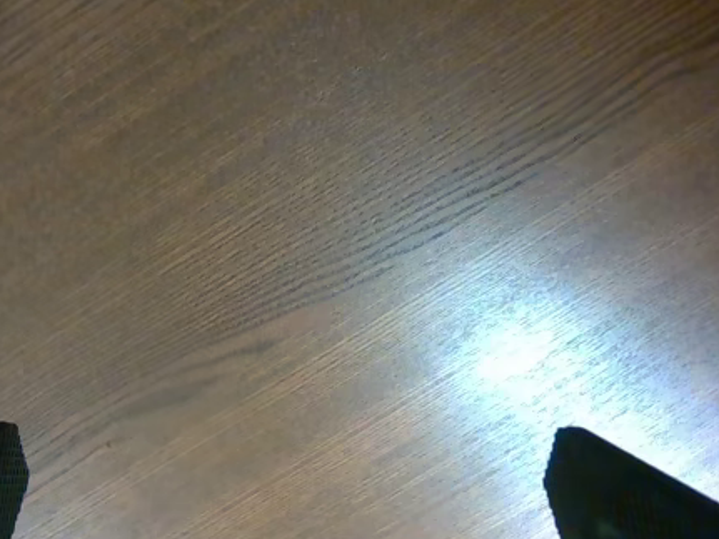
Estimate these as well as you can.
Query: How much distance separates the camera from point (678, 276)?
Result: 343mm
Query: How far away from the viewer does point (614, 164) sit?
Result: 311mm
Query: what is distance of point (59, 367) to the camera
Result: 264mm
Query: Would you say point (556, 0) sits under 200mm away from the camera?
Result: No
